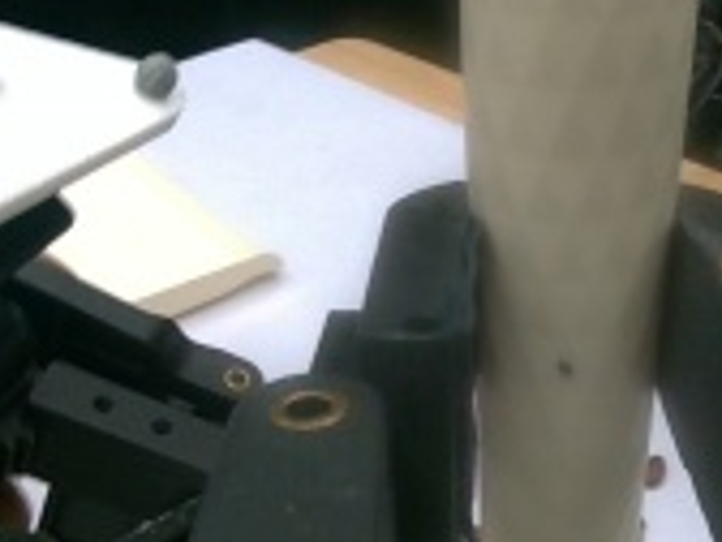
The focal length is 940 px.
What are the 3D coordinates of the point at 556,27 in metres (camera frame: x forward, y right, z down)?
(0.078, 0.017, -0.021)

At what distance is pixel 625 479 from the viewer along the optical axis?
10.1cm

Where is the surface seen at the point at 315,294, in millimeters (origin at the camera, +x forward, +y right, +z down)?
(444, -19, 11)

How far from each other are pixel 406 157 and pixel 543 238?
1.563 ft

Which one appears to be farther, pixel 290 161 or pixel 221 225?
pixel 290 161

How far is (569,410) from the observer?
9.4cm

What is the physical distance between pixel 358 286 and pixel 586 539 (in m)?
0.345

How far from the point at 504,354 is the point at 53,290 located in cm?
10.1

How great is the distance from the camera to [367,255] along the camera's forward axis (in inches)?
18.44

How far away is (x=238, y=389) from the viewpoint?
0.177 metres

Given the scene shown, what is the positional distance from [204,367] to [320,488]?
0.114 m

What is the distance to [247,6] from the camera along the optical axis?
1527 millimetres

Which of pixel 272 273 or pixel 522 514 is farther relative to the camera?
pixel 272 273

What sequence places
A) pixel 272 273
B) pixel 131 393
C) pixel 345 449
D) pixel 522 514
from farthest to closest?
pixel 272 273 → pixel 131 393 → pixel 522 514 → pixel 345 449

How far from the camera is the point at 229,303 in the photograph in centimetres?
43.8

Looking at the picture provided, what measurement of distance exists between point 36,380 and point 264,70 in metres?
0.523

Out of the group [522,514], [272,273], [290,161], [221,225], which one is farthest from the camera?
[290,161]

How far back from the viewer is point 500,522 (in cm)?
10.9

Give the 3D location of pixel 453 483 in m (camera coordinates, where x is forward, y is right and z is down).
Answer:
(0.079, 0.008, 0.018)

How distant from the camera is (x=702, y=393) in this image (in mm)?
82

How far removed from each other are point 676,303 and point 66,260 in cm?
41.2

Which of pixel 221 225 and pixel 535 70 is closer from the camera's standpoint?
pixel 535 70

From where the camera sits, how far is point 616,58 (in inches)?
3.07
